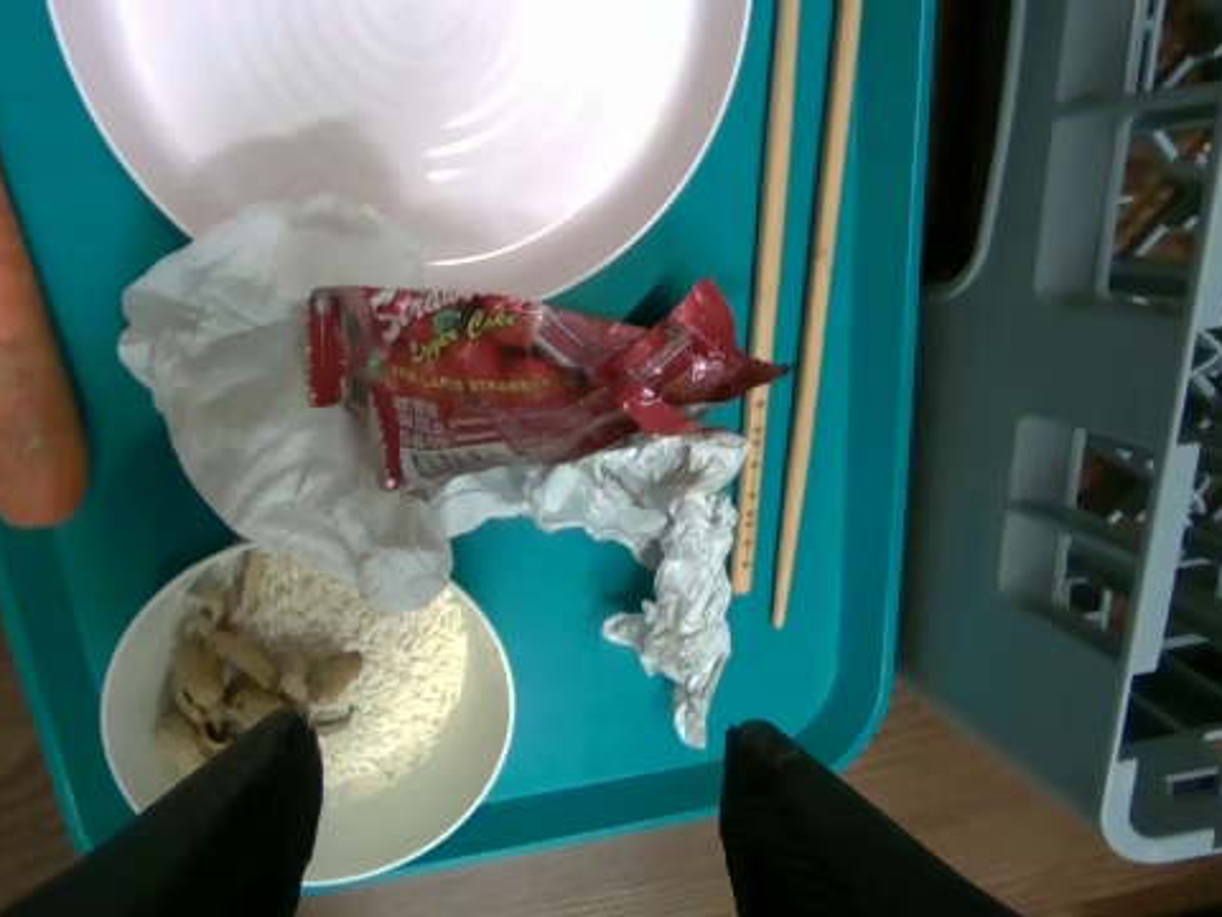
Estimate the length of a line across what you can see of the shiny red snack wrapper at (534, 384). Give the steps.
True size ≈ 13.0 cm
Endpoints: (311, 389), (772, 380)
Size in pixels = sqrt((772 - 311)^2 + (389 - 380)^2) = 461 px
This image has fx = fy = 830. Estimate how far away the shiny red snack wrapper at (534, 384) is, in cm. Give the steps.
Distance = focal length * true size / size in pixels = 830 * 13.0 / 461 = 23.4 cm
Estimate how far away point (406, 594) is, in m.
0.202
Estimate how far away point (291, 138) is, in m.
0.237
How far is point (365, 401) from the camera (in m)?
0.205
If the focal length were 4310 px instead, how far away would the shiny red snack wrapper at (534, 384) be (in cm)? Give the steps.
Distance = focal length * true size / size in pixels = 4310 * 13.0 / 461 = 121.5 cm
